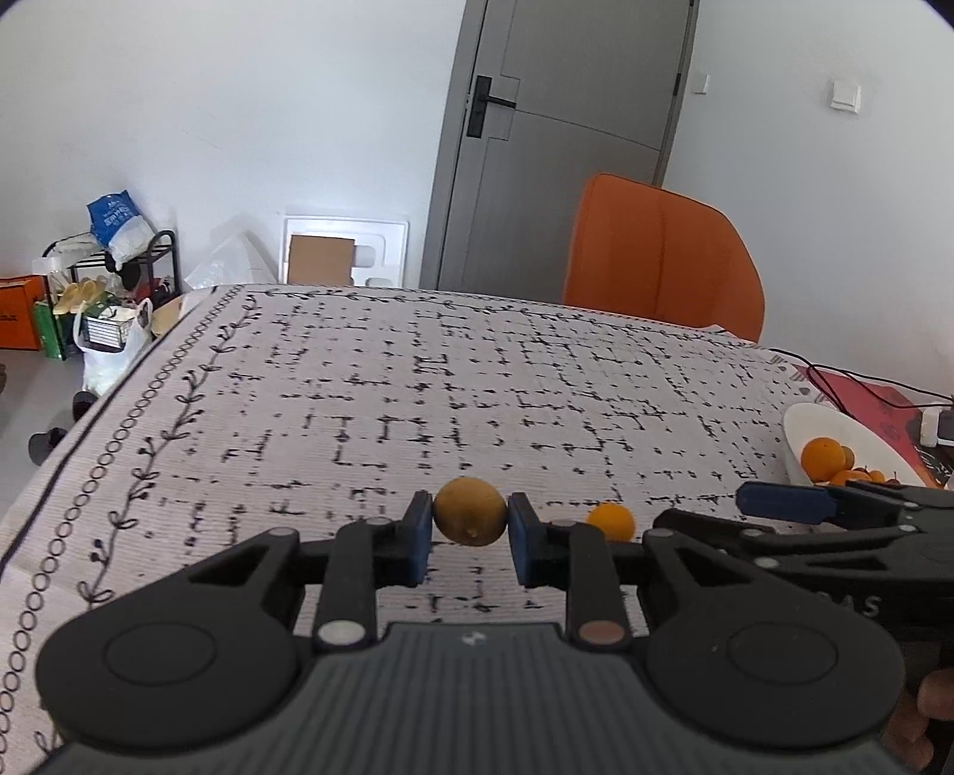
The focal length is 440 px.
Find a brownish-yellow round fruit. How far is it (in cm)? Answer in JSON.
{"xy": [468, 507], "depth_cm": 13.9}
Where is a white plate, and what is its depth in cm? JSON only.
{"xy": [806, 421], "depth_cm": 30.0}
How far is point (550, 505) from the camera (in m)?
0.23
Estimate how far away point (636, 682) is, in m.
0.05
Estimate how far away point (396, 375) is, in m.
0.30
